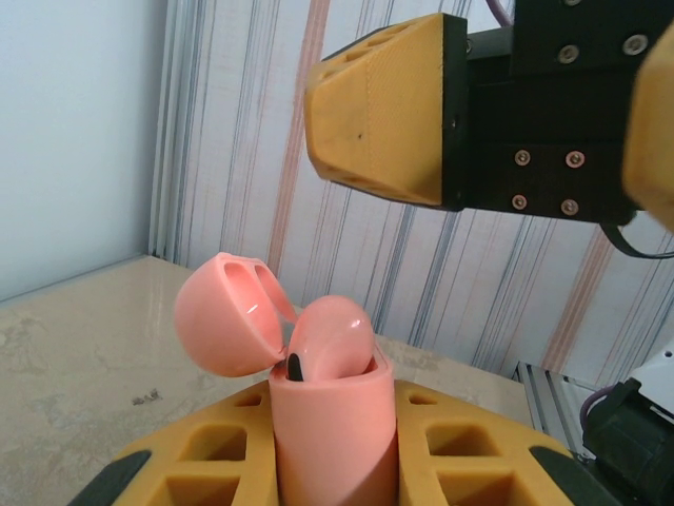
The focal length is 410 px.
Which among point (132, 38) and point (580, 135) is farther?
point (132, 38)

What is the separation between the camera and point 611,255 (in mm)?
625

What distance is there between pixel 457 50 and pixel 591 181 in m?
0.059

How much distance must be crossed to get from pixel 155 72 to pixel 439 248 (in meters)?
0.637

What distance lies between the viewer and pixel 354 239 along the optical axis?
2.434 ft

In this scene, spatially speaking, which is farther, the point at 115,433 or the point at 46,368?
the point at 46,368

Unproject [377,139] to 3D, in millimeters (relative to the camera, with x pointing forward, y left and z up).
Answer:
(110, -12, 30)

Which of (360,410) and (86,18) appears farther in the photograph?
(86,18)

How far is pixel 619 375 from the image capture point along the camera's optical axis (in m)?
0.659

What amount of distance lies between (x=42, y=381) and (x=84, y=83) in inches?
18.89

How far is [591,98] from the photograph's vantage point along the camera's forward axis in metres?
0.119

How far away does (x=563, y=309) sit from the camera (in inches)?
26.05

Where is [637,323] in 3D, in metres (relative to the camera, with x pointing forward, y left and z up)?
(0.634, -0.476, -0.114)

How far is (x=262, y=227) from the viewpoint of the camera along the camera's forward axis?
0.790 m

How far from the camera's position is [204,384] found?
0.484 metres

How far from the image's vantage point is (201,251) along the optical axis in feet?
2.763

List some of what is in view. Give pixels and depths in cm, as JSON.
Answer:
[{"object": "pink charging case", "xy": [336, 433], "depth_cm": 6.0}]

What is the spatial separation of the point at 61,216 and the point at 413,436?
79.4cm
